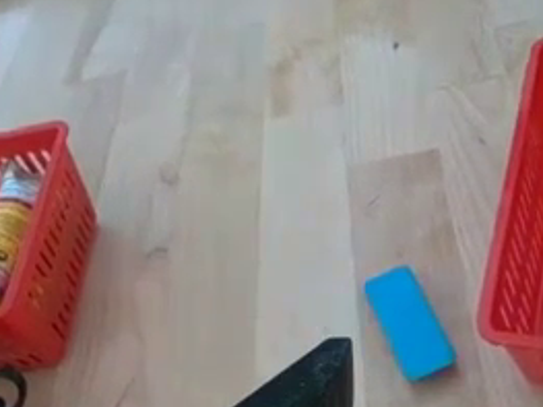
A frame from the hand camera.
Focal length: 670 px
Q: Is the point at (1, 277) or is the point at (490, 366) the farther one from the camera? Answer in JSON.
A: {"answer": "point at (1, 277)"}
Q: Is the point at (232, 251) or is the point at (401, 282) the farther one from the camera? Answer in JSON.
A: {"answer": "point at (232, 251)"}
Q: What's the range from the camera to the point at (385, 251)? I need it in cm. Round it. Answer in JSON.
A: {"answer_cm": 31}
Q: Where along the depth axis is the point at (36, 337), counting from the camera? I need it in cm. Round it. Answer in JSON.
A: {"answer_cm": 30}
